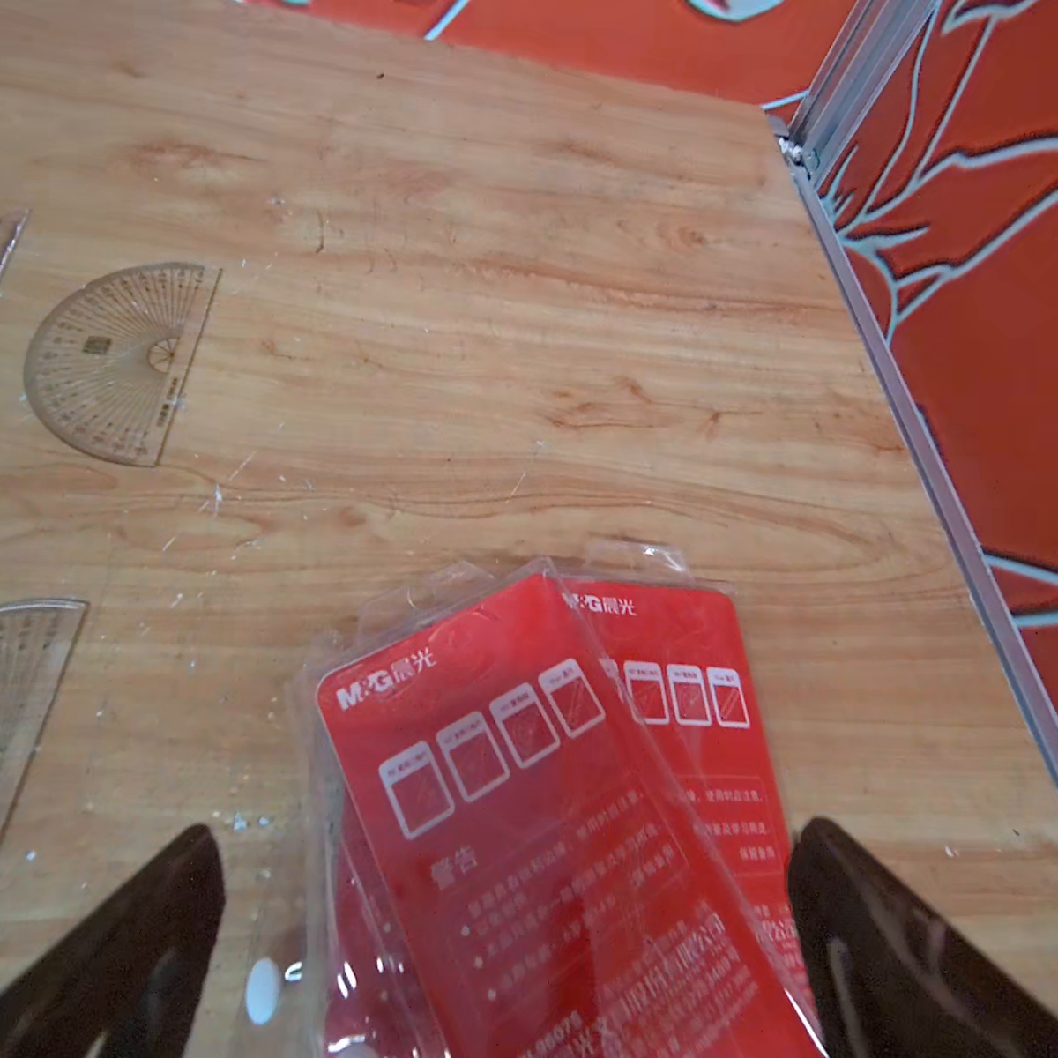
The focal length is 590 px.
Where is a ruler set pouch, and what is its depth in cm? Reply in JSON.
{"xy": [514, 703], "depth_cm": 17.6}
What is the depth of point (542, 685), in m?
0.180
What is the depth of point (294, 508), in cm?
21.5
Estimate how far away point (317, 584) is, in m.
0.204
